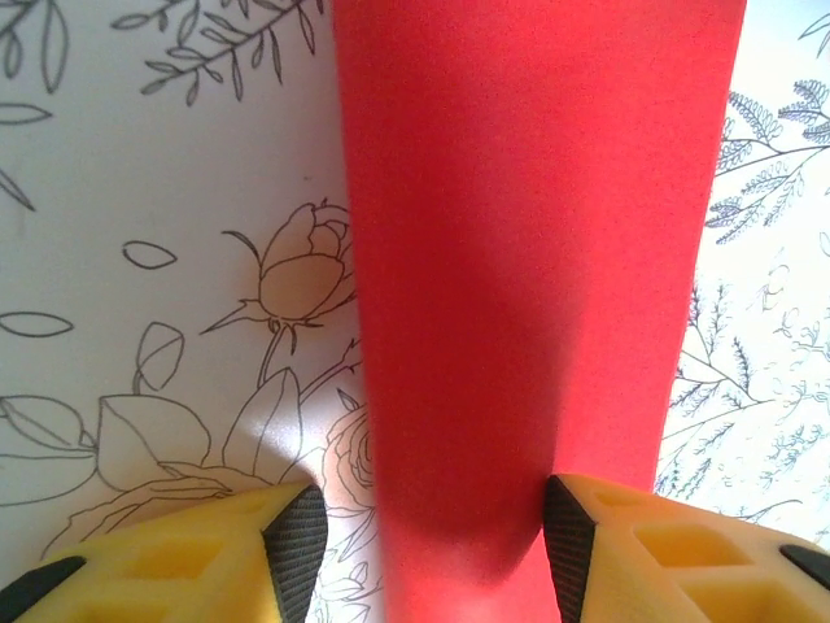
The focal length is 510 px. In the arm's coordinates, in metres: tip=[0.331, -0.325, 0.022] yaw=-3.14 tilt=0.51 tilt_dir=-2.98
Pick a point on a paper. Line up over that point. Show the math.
Paper: at (179, 349)
Where the gripper would land: (427, 495)
Error right in the image ≈ -0.036 m
Error up in the image ≈ 0.036 m
Image right, in the arm's axes = (cos(yaw), sin(yaw)) = (cos(-3.14), sin(-3.14)) = (-1.000, -0.002)
Image up, in the arm's axes = (-sin(yaw), cos(yaw)) = (0.002, -1.000)
Move = error right × image right + error up × image up = -0.036 × (-1.000, -0.002) + 0.036 × (0.002, -1.000) = (0.036, -0.036) m
Goal = tip + move = (0.331, -0.325) + (0.036, -0.036) = (0.367, -0.361) m
Length of the move = √(0.036² + (-0.036)²) = 0.051 m
Lined up to begin with (within 0.02 m)? 0.051 ≥ 0.02, so no
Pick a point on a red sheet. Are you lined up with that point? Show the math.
Red sheet: at (532, 142)
Where the gripper would land: (427, 495)
Error right in the image ≈ 0.017 m
Error up in the image ≈ 0.062 m
Image right, in the arm's axes = (cos(yaw), sin(yaw)) = (cos(-3.14), sin(-3.14)) = (-1.000, -0.002)
Image up, in the arm's axes = (-sin(yaw), cos(yaw)) = (0.002, -1.000)
Move = error right × image right + error up × image up = 0.017 × (-1.000, -0.002) + 0.062 × (0.002, -1.000) = (-0.017, -0.062) m
Goal = tip + move = (0.331, -0.325) + (-0.017, -0.062) = (0.314, -0.387) m
Length of the move = √((-0.017)² + (-0.062)²) = 0.064 m
Lined up (within 0.02 m)? 0.064 ≥ 0.02, so no
